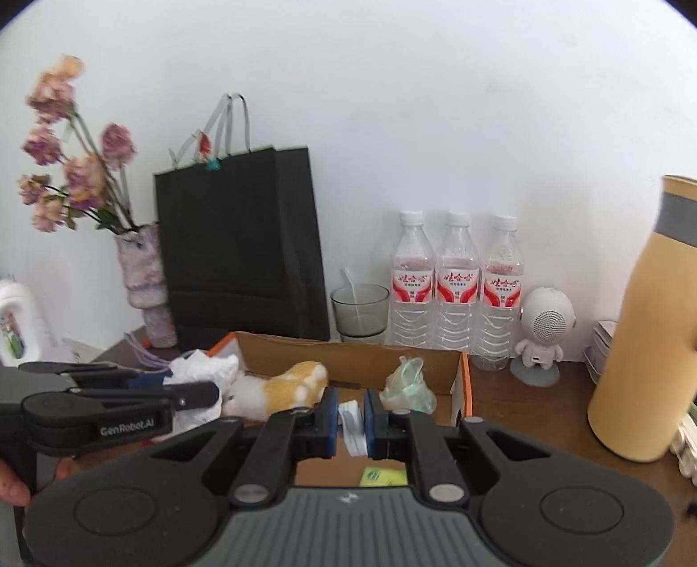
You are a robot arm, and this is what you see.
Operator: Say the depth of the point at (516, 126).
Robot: 37.3 cm.
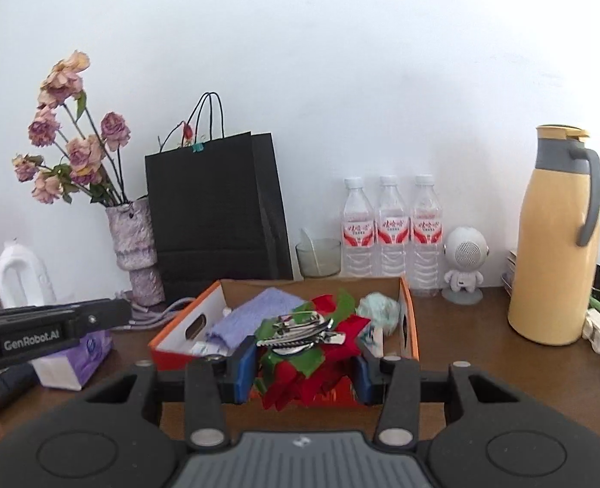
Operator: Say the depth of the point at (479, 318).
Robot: 45.6 cm.
